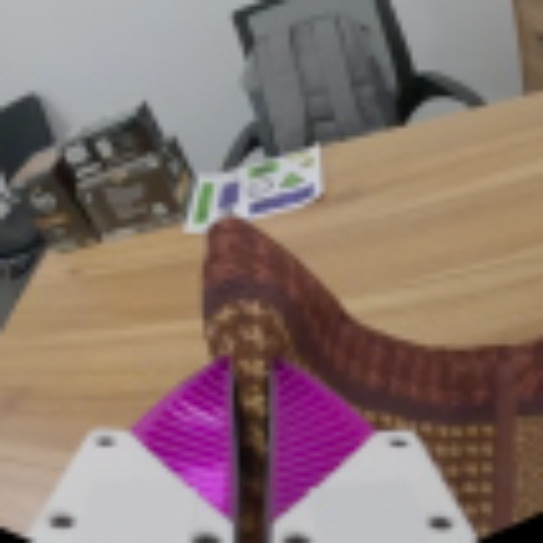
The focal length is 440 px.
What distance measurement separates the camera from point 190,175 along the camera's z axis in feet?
2.122

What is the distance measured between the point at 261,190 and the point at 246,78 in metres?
0.535

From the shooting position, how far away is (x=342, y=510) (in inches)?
3.24

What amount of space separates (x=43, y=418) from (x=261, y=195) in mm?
401

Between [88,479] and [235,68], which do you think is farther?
[235,68]

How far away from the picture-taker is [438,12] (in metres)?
1.361

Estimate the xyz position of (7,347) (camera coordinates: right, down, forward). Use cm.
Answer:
(-36.1, 12.2, 53.5)

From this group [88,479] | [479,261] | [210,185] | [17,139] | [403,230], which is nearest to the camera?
[88,479]

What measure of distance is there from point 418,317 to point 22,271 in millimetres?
2344

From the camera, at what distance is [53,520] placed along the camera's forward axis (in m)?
0.071

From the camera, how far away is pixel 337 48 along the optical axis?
908mm

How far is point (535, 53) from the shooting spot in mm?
1051

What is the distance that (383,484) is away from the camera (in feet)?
0.292

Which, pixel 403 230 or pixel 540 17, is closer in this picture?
pixel 403 230

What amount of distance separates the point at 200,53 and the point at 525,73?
3.912ft

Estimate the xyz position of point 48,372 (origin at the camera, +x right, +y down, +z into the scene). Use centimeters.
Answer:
(-26.3, 13.2, 47.8)

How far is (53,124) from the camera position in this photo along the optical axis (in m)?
1.750

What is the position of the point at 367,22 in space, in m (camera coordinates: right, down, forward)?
(0.250, -0.609, 0.965)

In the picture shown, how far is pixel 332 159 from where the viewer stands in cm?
60.3

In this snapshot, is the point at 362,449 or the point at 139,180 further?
the point at 139,180

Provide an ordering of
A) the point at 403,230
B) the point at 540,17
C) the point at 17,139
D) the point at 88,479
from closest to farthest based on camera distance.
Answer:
the point at 88,479
the point at 403,230
the point at 540,17
the point at 17,139

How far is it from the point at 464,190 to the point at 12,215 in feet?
6.449

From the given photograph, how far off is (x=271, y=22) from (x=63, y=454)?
1052 mm
